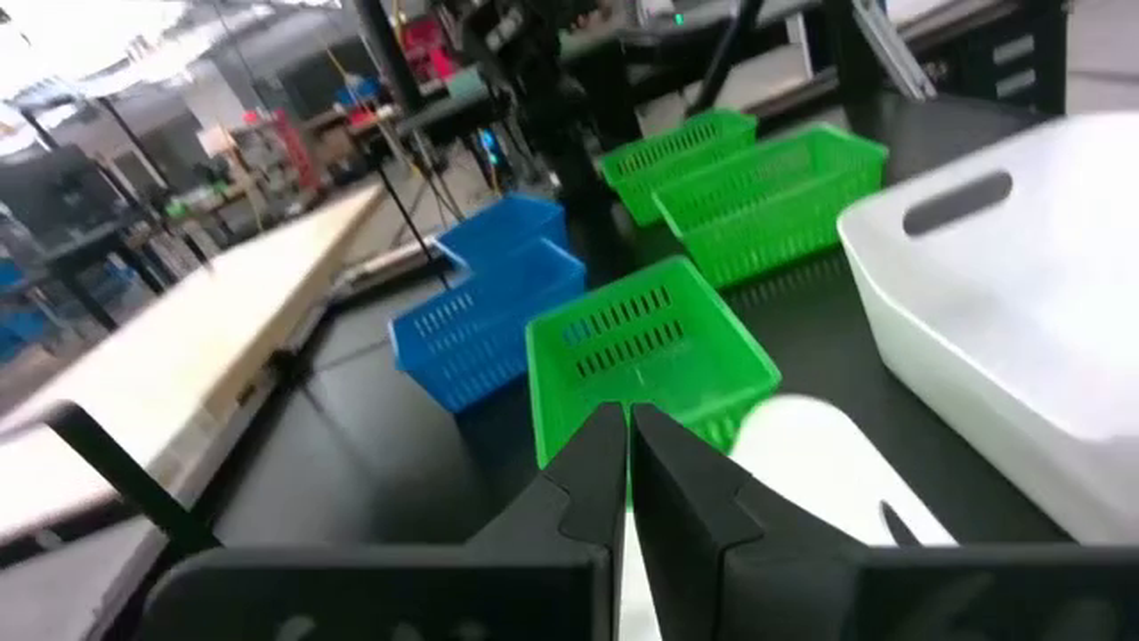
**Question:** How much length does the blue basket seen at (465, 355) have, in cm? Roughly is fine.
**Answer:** 16 centimetres

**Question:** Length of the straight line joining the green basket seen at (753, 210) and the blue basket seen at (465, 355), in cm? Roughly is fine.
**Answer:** 25 centimetres

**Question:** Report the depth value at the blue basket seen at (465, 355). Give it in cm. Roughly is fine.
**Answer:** 47 centimetres

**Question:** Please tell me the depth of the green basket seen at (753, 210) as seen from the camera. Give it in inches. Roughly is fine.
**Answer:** 18 inches

